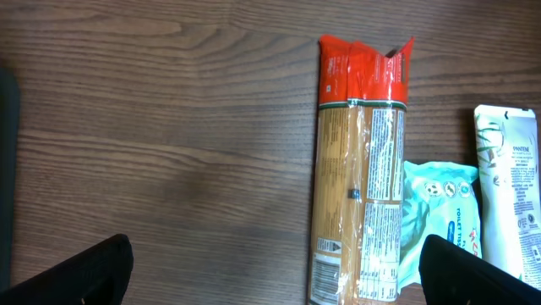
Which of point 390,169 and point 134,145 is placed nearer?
point 390,169

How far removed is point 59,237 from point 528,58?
1.664ft

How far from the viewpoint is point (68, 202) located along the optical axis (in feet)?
0.901

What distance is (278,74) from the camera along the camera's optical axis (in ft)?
0.901

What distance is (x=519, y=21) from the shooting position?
10.82 inches

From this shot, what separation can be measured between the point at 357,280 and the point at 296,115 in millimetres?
158

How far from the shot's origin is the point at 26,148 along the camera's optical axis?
10.84 inches

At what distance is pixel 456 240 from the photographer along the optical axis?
0.241 metres

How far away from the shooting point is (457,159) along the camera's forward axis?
27.3cm

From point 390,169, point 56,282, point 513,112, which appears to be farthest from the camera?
point 513,112

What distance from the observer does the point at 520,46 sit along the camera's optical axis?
27.5 centimetres

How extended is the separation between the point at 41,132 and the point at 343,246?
0.314 metres

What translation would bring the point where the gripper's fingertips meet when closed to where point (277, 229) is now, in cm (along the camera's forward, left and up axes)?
(17.8, -0.6, -4.1)

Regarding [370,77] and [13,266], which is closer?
[370,77]

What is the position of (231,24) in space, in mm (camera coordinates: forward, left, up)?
(275, 41, 130)

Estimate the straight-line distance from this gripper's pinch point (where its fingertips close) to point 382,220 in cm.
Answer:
16.2

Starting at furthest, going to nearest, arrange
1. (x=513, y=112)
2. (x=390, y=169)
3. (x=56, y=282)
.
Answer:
(x=513, y=112) > (x=390, y=169) > (x=56, y=282)

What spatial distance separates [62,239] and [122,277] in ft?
0.823

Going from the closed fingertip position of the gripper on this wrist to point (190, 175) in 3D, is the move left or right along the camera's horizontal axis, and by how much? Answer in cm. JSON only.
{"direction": "left", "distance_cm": 8.1}

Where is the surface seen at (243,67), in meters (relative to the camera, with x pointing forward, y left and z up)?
(0.275, 0.028, 0.086)

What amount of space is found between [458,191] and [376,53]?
145 mm

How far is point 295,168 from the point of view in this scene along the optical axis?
0.897 ft

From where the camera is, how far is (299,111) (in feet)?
0.899

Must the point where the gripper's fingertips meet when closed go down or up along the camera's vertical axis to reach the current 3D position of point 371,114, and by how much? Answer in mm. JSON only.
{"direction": "up", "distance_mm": 66}

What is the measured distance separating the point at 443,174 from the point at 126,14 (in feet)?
1.139

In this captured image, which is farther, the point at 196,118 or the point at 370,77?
the point at 196,118

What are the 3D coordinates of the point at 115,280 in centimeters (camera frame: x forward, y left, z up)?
(8.5, 4.9, -4.0)
